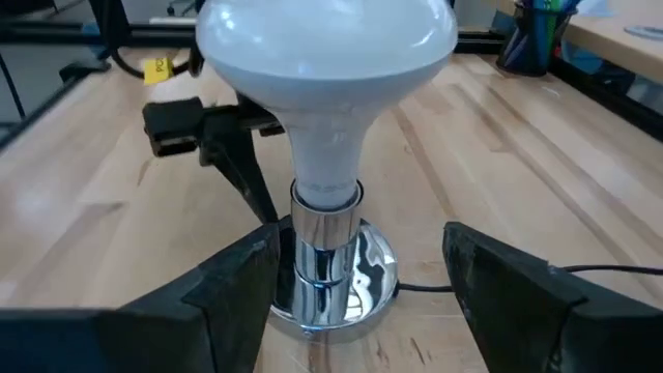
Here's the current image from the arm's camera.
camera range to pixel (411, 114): 0.42 meters.
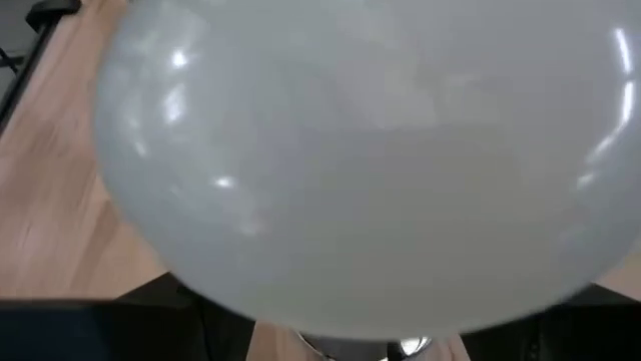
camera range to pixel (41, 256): 0.22 meters.
